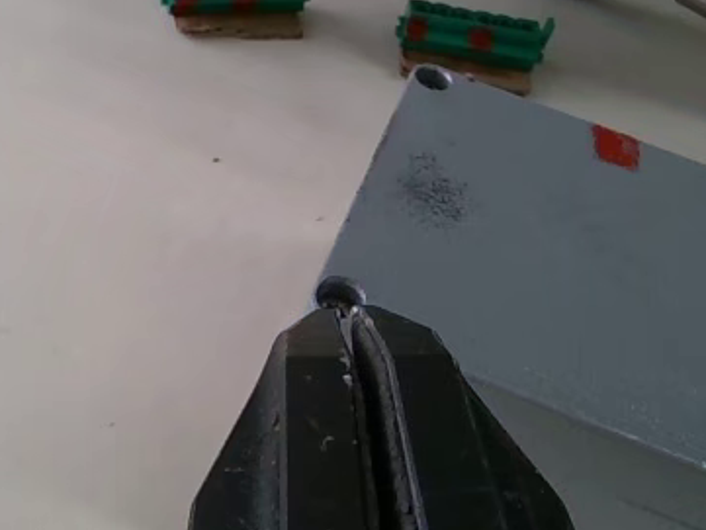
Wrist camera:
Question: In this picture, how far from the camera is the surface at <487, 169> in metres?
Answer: 0.151 m or so.

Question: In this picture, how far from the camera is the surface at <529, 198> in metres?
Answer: 0.149 m or so.

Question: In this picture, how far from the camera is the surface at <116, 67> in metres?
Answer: 0.231 m or so.

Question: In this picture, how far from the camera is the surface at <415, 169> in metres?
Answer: 0.147 m or so.

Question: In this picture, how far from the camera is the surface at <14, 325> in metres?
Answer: 0.172 m or so.

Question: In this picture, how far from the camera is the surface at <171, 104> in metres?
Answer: 0.227 m or so.

